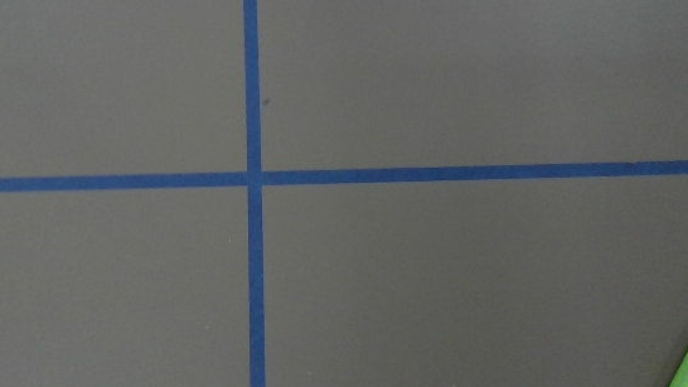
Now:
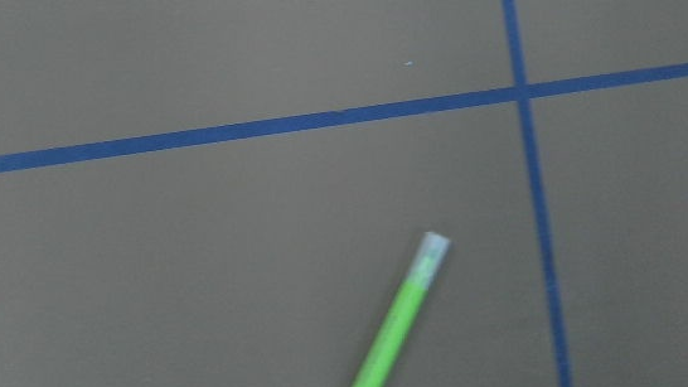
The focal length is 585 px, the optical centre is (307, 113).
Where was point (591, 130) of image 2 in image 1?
out of view
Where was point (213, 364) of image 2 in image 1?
[531, 362]
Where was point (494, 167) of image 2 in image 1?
out of view
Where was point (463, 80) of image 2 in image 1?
out of view
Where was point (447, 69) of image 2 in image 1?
out of view
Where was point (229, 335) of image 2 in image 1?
[550, 339]
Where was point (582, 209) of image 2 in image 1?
out of view
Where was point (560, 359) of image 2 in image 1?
out of view
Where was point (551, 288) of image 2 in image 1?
out of view
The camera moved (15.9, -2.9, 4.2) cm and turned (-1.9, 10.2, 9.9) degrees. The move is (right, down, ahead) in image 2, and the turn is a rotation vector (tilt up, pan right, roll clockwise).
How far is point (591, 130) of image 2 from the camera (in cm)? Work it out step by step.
In image 1: out of view, so can't triangulate
Depth ≈ 42.5 cm
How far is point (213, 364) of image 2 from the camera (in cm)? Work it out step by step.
In image 1: (531, 362)
Lens distortion: small
Without the rotation = (531, 362) rotated by (1.9, -10.2, -9.9) degrees = (451, 296)
Shift in x = 451 − 213 = 238 px
Pixels from centre = 451 − 307 = 144 px
Depth = (focal length × move right − pixels from centre × move ahead) / shift = (585 × 15.9 − 144 × 4.2) / 238 = (9301.5 − 604.8) / 238 = 8696.7 / 238 = 36.5 cm
